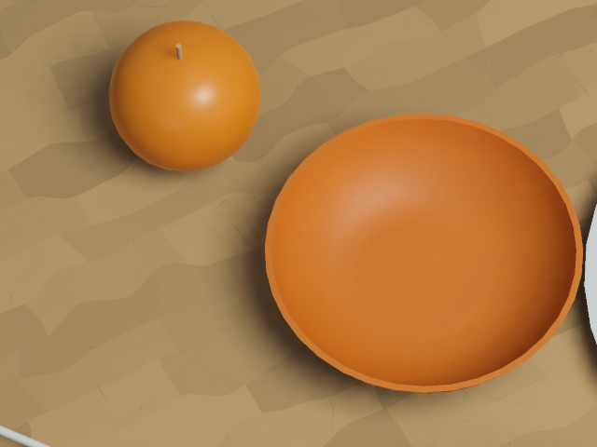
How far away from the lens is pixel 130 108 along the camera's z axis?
44.63 inches

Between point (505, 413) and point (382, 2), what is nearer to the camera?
point (505, 413)

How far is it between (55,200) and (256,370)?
13.1 centimetres

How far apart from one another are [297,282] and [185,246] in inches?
2.45

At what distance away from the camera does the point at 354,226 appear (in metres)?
1.15

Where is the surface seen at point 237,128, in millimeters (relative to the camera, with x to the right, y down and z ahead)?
(-28, -44, 1139)

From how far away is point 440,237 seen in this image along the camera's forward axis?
1151mm

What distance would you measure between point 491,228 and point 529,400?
87 millimetres

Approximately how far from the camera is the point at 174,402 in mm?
1118

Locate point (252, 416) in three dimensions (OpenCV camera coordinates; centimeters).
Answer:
(-2.1, 8.7, 111.4)

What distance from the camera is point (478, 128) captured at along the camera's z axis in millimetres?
1145

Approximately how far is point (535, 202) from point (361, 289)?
8.9 centimetres

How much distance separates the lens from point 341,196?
1153 millimetres

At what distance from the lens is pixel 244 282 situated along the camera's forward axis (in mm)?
1147

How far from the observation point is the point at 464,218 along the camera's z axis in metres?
1.16

